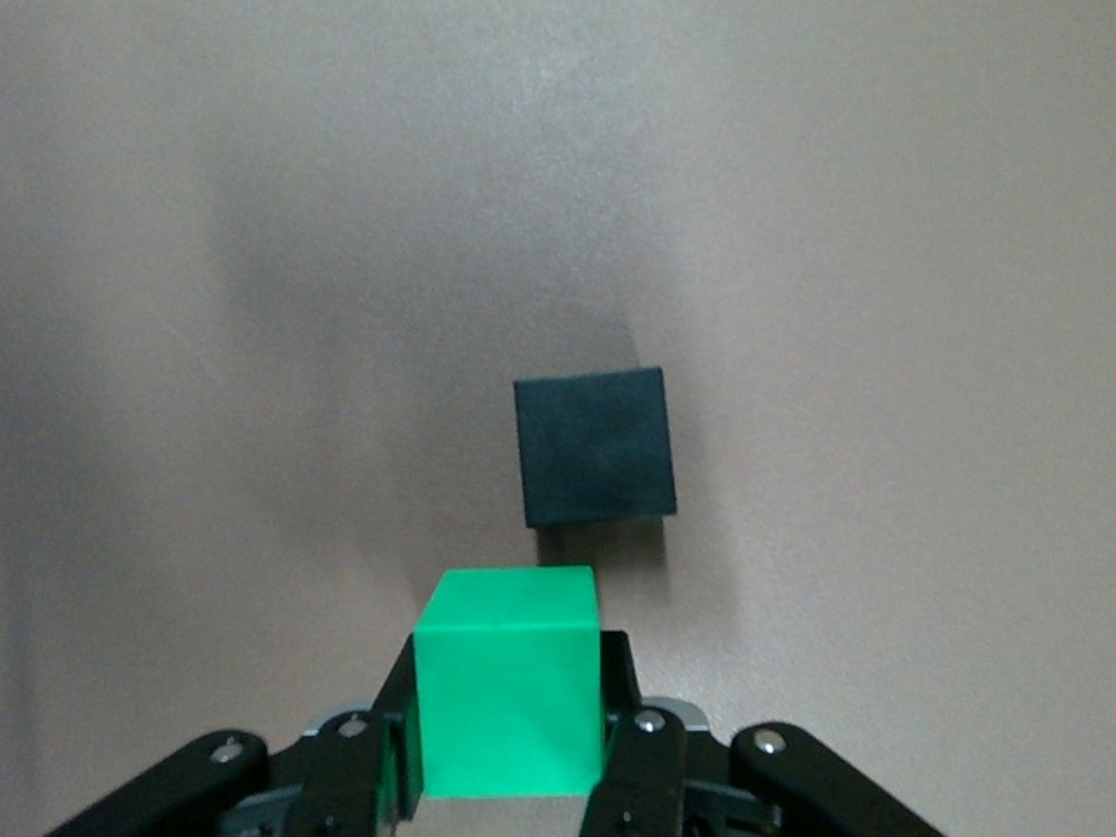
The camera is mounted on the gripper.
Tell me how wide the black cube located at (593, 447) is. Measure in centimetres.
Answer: Around 3.3 centimetres across.
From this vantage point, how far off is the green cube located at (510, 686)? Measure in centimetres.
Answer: 12.6 centimetres, roughly.
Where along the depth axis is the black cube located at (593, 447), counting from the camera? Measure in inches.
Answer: It's 5.9 inches away.
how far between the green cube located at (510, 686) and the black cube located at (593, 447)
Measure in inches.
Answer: The distance is about 2.1 inches.
